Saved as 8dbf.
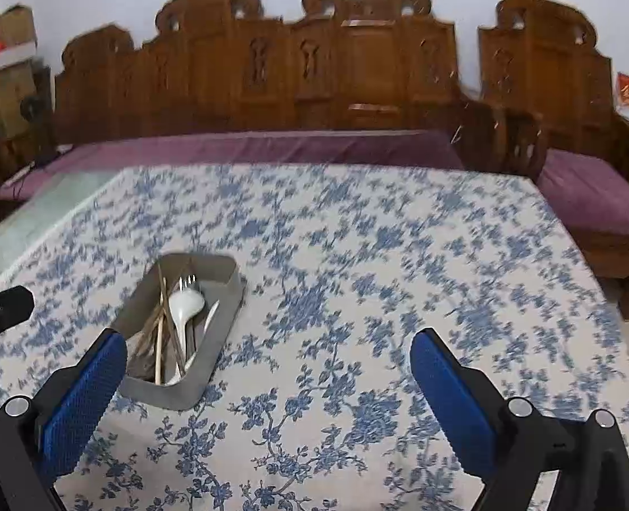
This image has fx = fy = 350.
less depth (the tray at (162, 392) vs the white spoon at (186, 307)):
The tray.
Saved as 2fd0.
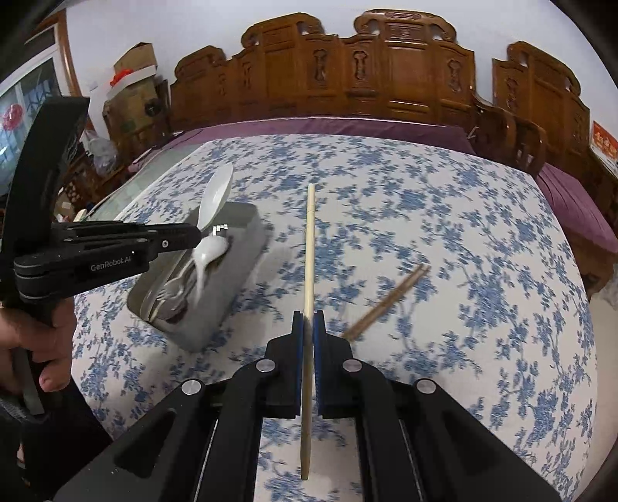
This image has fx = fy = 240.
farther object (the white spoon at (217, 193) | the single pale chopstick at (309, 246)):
The white spoon.
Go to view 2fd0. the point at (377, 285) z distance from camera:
27.1 cm.
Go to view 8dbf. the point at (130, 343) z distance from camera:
38.2 cm.
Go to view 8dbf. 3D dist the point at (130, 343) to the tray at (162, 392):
11.5 cm.
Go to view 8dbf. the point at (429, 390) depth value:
10.7 cm.
